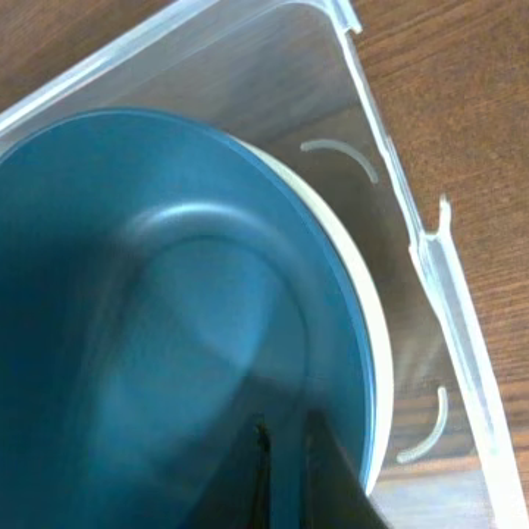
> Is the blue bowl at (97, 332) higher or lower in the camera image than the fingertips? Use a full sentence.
In the camera image, the blue bowl at (97, 332) appears higher than the fingertips.
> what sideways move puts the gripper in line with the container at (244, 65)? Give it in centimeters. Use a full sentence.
Lining my fingers up with the container at (244, 65) takes a sideways move of 1.4 centimeters to the left.
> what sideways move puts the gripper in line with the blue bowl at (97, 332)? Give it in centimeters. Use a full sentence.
Lining my fingers up with the blue bowl at (97, 332) takes a sideways move of 7.3 centimeters to the left.
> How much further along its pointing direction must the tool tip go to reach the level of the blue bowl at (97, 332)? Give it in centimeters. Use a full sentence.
Looking down the gripper's axis, the fingertips are behind the blue bowl at (97, 332) by 9.6 centimeters.
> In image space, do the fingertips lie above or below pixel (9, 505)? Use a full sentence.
In the image, the fingertips are above pixel (9, 505).
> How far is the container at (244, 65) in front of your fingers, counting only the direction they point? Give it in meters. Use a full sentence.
The container at (244, 65) lies ahead of the gripper tips, along the gripper axis, by 0.175 meters.
